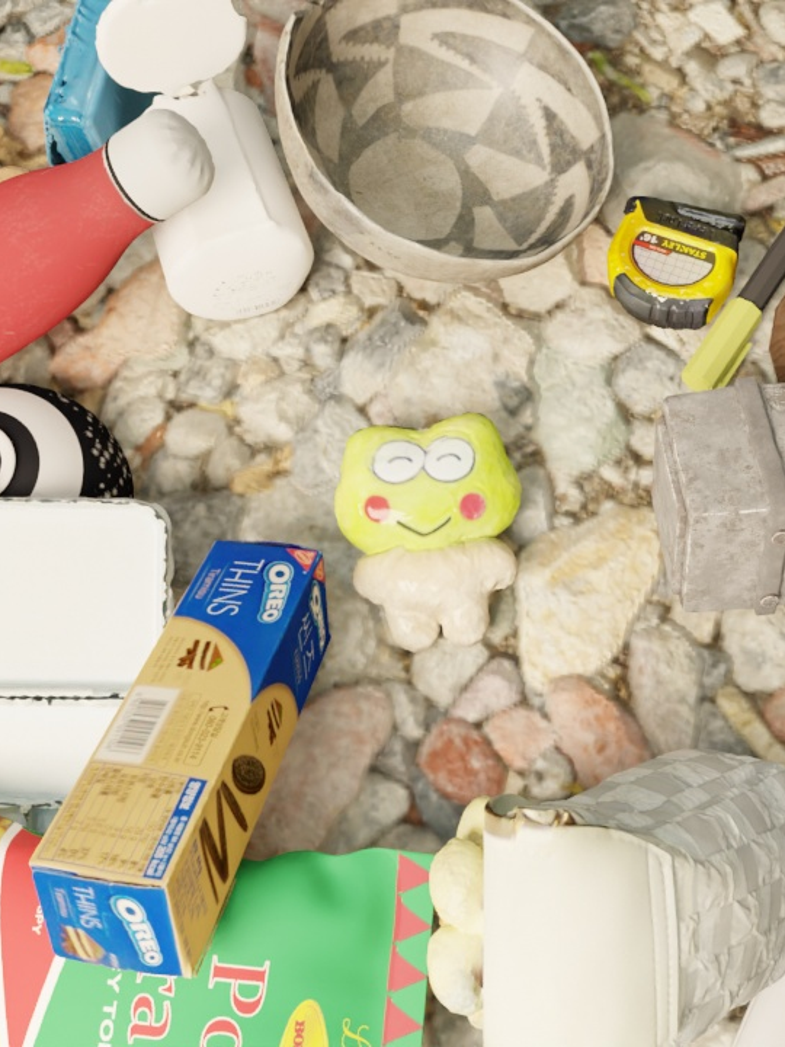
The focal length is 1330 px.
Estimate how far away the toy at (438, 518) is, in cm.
64.9
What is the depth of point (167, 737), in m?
0.54
